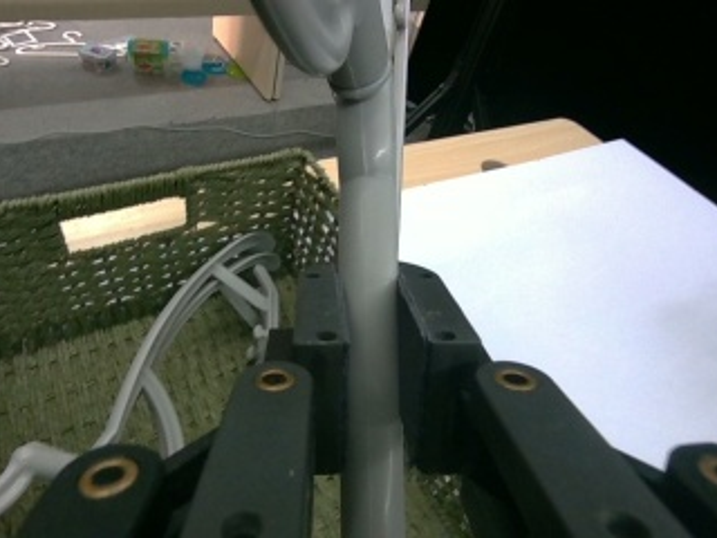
The range offset of pixel (113, 36) beyond pixel (352, 25) is 185.3 cm.
The depth of pixel (411, 404) is 8.6 cm.
Looking through the camera, pixel (619, 182) is about 67.9 cm away.
